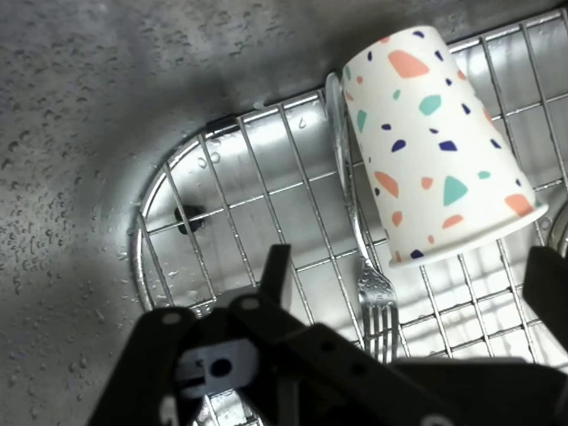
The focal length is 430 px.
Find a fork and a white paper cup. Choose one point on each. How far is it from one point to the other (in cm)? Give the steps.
Fork: pixel (378, 305), depth ≈ 29.3 cm
White paper cup: pixel (455, 196), depth ≈ 20.8 cm
Difference in the image plane ≈ 7.5 cm
Depth difference = 29.3 − 20.8 = 8.5 cm
Distance = √(difference in the image plane² + depth difference²) = √(7.5² + 8.5²) = 11.3 cm
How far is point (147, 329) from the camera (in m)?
0.103
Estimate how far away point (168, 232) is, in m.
0.289
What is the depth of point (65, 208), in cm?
23.6
